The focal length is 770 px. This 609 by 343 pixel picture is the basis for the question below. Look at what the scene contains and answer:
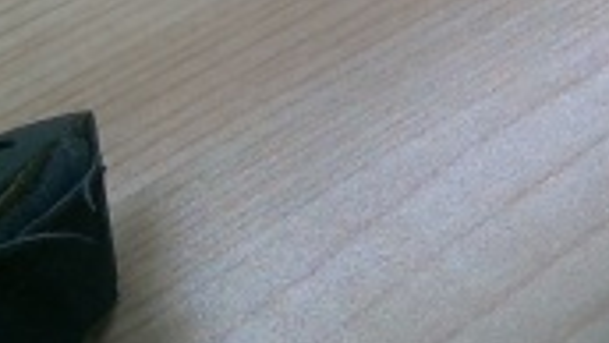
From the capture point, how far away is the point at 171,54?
11.2 cm

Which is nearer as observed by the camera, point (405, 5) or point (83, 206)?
point (83, 206)

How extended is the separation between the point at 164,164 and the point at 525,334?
0.051 meters

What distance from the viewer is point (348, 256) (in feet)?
0.319

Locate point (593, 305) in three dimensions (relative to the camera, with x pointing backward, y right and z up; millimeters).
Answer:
(-91, 35, -16)

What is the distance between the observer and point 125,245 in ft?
0.334

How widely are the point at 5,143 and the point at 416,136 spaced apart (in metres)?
0.049

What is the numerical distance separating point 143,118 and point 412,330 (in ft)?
0.152

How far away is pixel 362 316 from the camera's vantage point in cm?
9.4

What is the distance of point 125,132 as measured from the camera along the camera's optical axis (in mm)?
108

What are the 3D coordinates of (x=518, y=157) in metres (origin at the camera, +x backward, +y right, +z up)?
(-0.099, 0.028, 0.002)

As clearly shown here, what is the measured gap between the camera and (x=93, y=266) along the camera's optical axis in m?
0.084

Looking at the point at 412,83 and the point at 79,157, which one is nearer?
the point at 79,157

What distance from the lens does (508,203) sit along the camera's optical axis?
0.318 feet

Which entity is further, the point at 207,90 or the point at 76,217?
the point at 207,90

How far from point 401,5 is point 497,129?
0.078 feet

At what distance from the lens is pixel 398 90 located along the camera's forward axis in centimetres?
10.5

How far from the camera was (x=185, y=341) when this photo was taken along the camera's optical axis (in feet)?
0.315

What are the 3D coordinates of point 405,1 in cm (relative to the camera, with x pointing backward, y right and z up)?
(-11.0, 1.5, 2.5)

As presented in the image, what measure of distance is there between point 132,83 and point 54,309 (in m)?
0.042

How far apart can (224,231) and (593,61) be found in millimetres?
55
